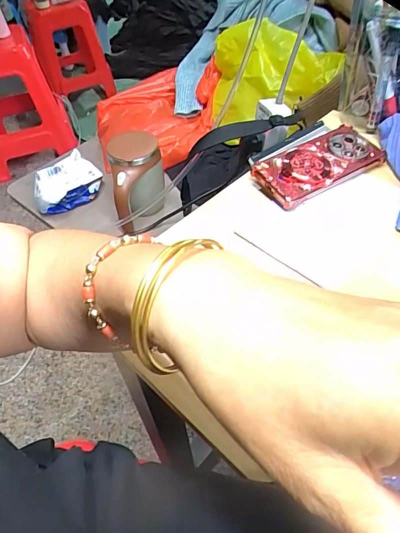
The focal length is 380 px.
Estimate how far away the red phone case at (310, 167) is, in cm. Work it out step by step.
Endpoints: (264, 190), (365, 138)
Physical size ≈ 14.5 cm
Apparent size = √((365 − 264)² + (190 − 138)²) = 114 px
Depth = focal length × physical size / apparent size = 380 × 14.5 / 114 = 48.3 cm
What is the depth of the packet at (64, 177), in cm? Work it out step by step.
Endpoints: (36, 209), (101, 172)
Physical size ≈ 14.5 cm
Apparent size = √((101 − 36)² + (209 − 172)²) = 75 px
Depth = focal length × physical size / apparent size = 380 × 14.5 / 75 = 73.5 cm
